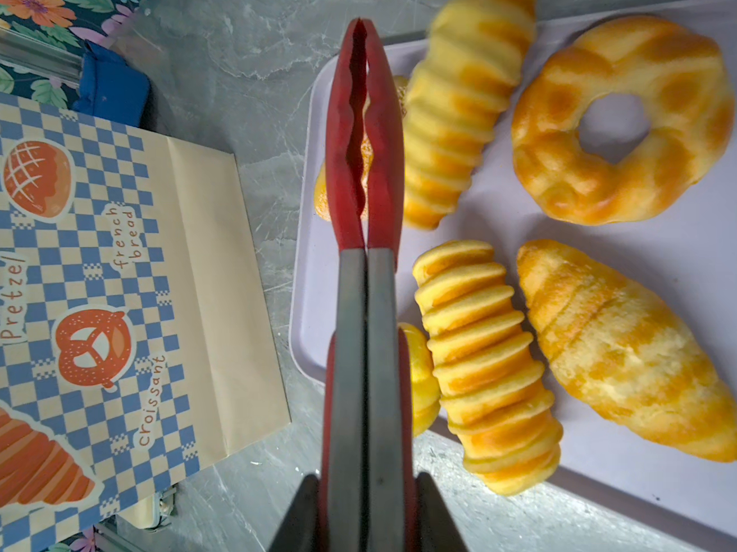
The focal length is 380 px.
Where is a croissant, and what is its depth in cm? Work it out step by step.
Location: (626, 357)
Edges: (594, 408), (666, 305)
Size in pixels = √((666 − 594)² + (408 − 305)²) = 126 px
Real size ≈ 6.2 cm
Distance from the camera = focal length × real size / size in pixels = 380 × 6.2 / 126 = 18.7 cm
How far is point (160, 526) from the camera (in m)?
0.48
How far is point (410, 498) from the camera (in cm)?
8.1
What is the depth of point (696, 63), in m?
0.18
